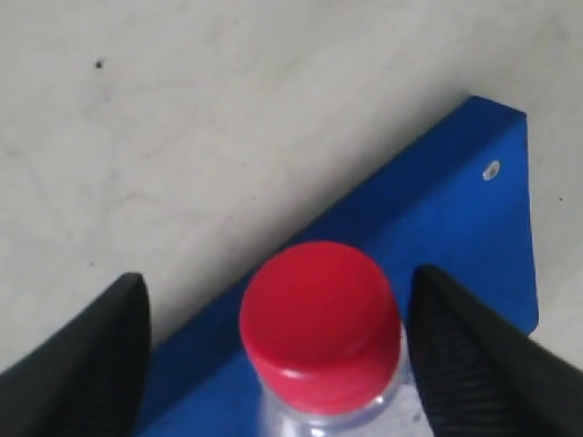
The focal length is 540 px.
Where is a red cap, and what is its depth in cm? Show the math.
Position in the image: (318, 324)
Edge pixels: (293, 246), (351, 414)
Apparent size = sqrt((351 - 293)^2 + (414 - 246)^2) = 178 px
Real size: about 3.4 cm
Distance = focal length * real size / apparent size = 540 * 3.4 / 178 = 10.3 cm
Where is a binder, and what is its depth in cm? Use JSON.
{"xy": [461, 208], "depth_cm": 18.7}
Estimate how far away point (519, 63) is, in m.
0.21
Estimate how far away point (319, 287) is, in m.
0.11
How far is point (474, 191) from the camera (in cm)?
18.7
